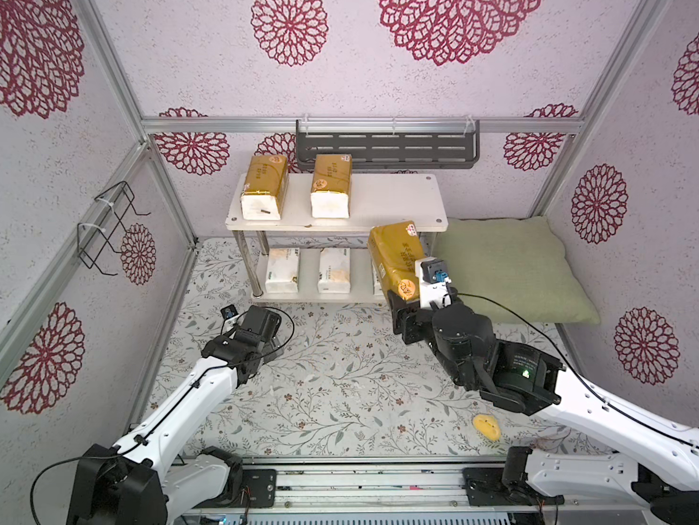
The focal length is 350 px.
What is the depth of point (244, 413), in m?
0.862
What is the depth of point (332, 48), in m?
0.825
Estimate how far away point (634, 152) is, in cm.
82.2
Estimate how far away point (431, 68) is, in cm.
86.6
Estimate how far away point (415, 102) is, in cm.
92.5
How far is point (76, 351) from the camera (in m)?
0.747
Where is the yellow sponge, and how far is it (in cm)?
(490, 427), 81.7 cm
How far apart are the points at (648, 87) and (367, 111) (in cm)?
63.5
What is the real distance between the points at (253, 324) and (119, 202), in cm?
48.1
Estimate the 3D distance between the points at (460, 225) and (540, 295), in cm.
31.7
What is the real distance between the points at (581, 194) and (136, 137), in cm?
124.6
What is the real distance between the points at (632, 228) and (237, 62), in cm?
101.8
